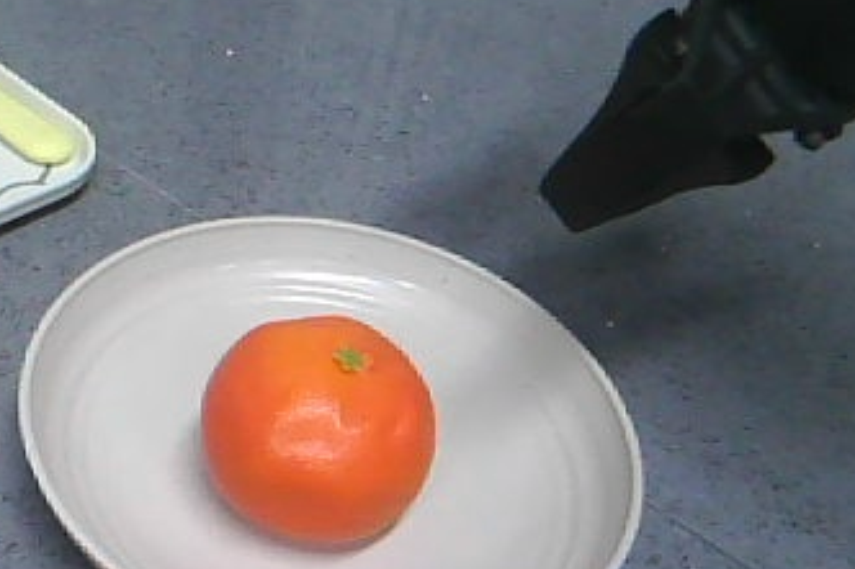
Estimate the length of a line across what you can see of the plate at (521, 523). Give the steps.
True size ≈ 19.6 cm
Edge pixels: (26, 355), (637, 521)
Size in the image = √((637 - 26)² + (521 - 355)²) = 633 px
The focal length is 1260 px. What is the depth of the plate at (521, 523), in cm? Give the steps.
Distance from the camera = focal length × true size / size in the image = 1260 × 19.6 / 633 = 39.0 cm
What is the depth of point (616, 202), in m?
0.404
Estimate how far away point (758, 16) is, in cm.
35.0
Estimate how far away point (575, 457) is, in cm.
42.5
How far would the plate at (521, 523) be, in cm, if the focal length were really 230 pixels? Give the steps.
Distance from the camera = focal length × true size / size in the image = 230 × 19.6 / 633 = 7.1 cm
